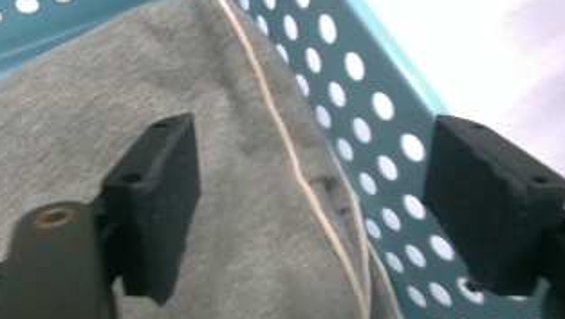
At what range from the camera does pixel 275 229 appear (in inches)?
5.04

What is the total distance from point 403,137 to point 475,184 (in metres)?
0.032

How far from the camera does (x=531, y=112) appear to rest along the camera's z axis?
0.685 ft

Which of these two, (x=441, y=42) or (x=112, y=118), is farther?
(x=441, y=42)

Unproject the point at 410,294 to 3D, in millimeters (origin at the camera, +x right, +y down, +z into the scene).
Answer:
(48, 51, 143)

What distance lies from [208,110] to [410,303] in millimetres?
105

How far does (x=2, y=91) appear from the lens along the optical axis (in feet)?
0.430

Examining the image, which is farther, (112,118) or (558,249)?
(112,118)

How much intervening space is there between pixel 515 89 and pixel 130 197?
0.214 metres

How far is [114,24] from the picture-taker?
144mm

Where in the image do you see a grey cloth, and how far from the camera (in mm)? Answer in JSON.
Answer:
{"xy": [85, 145], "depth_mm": 131}

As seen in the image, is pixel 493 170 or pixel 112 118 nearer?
pixel 493 170

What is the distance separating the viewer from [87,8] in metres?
0.183

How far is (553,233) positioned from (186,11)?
0.431ft

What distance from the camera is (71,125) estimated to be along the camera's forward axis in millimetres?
131

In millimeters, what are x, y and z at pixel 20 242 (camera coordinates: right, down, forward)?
(-44, 14, 65)

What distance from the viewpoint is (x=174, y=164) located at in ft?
0.291

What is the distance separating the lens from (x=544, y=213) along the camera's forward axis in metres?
0.069
